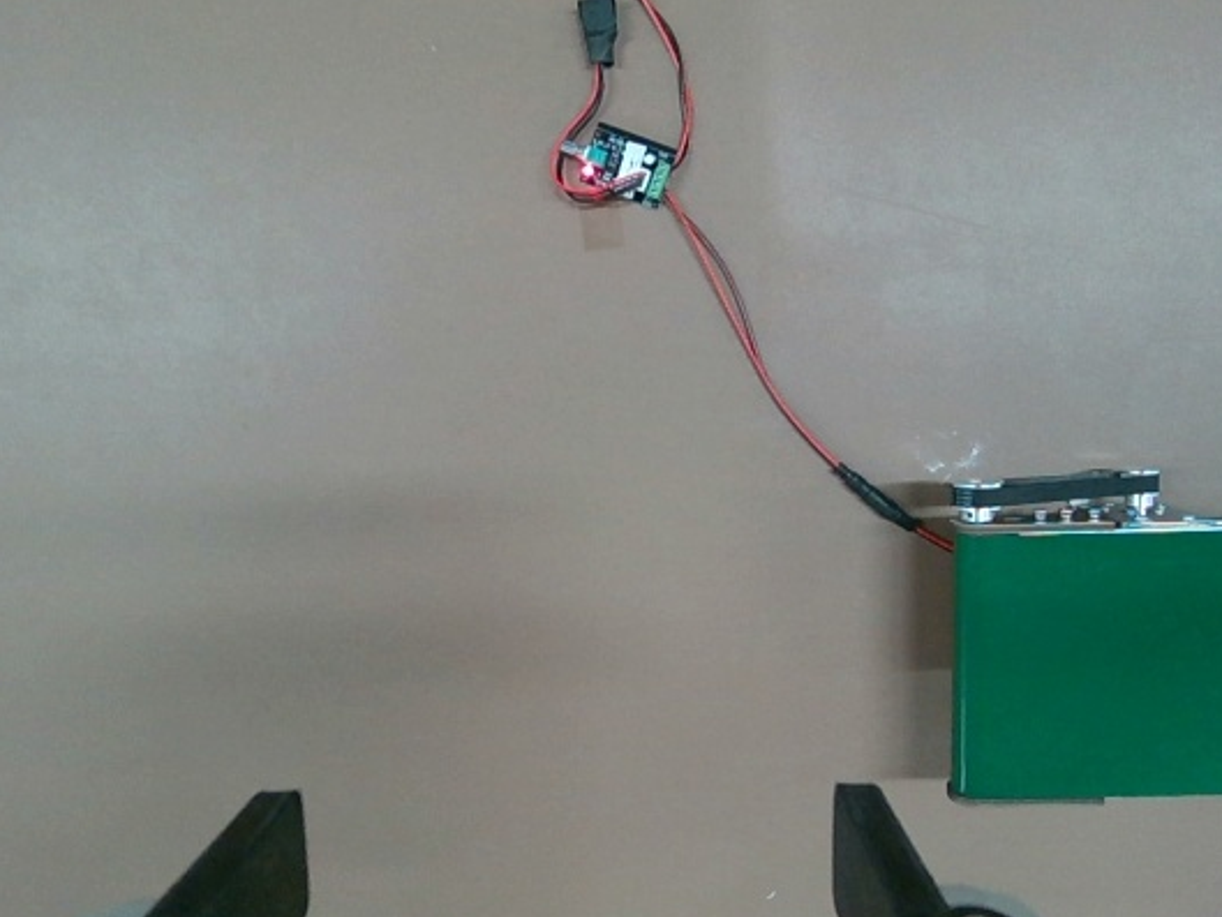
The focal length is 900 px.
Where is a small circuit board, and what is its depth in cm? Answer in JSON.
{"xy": [615, 153], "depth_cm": 51.4}
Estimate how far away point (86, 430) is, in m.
0.559
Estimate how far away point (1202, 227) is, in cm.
51.3
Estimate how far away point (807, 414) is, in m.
0.538
